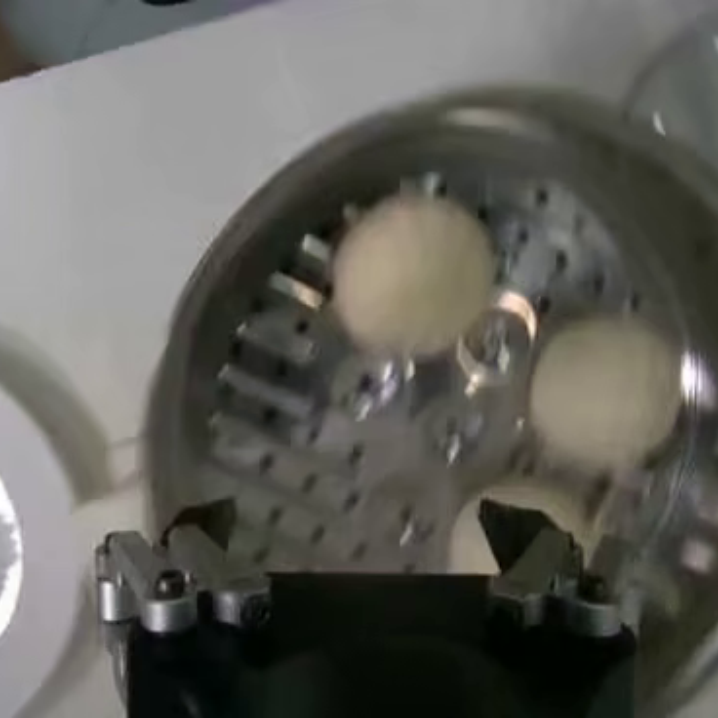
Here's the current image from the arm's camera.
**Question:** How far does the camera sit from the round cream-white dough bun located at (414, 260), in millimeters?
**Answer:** 274 mm

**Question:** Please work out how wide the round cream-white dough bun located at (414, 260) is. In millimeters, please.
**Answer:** 71 mm

